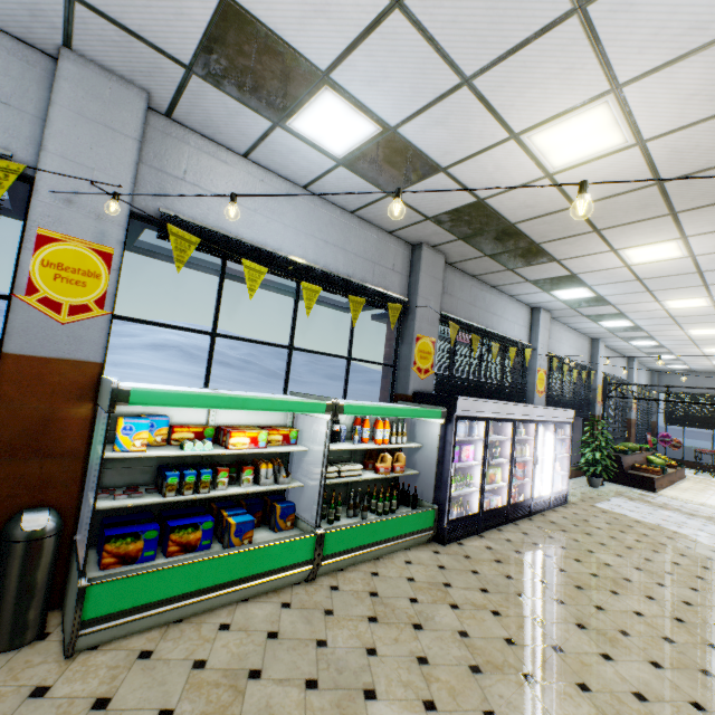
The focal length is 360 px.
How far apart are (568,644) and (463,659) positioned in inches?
47.3

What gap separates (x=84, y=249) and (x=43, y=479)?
6.87 feet

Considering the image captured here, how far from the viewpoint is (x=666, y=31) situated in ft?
8.35

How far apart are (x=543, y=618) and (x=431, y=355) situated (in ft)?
13.3

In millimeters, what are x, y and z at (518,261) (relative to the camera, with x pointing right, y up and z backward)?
(3119, 1845, -6906)

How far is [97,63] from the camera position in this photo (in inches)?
132

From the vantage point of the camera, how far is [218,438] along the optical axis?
4.03 metres

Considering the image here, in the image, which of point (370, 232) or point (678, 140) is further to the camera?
point (370, 232)

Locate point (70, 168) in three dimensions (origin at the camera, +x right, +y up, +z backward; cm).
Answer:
(-260, 172, -325)

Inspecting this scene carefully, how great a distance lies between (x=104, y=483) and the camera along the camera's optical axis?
3453mm

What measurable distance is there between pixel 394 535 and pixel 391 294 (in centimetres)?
373

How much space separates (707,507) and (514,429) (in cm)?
793

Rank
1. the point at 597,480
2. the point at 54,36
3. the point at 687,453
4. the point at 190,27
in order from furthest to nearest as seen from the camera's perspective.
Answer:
1. the point at 687,453
2. the point at 597,480
3. the point at 54,36
4. the point at 190,27

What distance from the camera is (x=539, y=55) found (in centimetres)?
281

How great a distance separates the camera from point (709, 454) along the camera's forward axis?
17.2 m

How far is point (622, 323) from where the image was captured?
417 inches

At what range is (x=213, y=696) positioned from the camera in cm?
251

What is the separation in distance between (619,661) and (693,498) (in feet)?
36.5

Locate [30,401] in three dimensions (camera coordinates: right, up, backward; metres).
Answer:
(-2.82, -0.38, -3.08)

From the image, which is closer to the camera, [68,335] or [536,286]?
[68,335]

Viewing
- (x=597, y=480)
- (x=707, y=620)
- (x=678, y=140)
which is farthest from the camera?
(x=597, y=480)

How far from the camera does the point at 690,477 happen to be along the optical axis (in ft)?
50.4
